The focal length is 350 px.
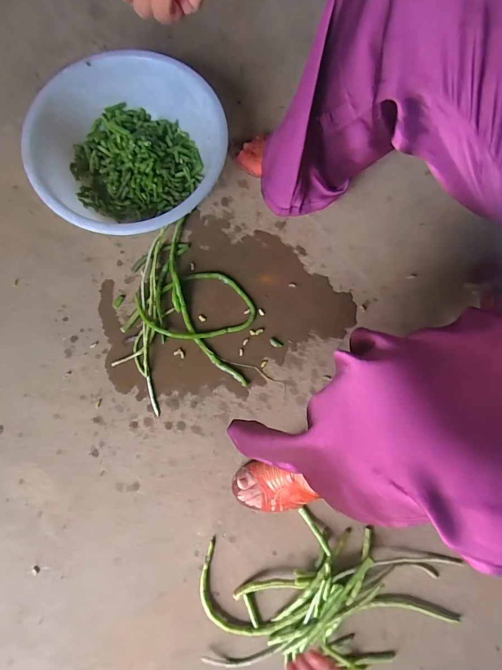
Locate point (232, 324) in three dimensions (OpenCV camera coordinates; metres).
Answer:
(-0.036, -0.018, 0.652)

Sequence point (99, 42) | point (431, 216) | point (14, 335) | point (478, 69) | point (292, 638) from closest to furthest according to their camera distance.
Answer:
1. point (478, 69)
2. point (292, 638)
3. point (14, 335)
4. point (431, 216)
5. point (99, 42)

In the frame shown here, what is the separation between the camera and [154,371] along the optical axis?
630 millimetres

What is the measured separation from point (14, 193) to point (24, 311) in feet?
0.84

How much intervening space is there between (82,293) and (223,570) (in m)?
0.55

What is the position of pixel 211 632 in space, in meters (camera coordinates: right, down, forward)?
(-0.063, 0.477, 0.538)

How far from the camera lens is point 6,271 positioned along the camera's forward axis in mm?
672

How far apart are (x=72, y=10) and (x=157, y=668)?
4.029ft

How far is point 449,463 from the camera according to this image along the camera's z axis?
0.573ft

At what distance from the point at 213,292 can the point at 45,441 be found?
40.0 centimetres

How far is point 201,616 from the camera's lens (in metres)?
0.54

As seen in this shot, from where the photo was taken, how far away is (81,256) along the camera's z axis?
26.66 inches

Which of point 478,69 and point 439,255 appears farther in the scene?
point 439,255

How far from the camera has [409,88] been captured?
337 millimetres

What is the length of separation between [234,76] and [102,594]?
40.21 inches

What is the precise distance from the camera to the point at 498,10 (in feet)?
0.90

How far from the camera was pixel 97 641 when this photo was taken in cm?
53.0

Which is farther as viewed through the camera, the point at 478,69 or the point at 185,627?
the point at 185,627

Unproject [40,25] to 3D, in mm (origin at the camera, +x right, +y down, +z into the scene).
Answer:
(-440, -642, 750)

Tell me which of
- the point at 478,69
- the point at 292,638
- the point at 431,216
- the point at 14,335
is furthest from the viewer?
the point at 431,216

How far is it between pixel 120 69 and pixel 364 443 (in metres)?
0.79

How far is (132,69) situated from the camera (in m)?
0.67
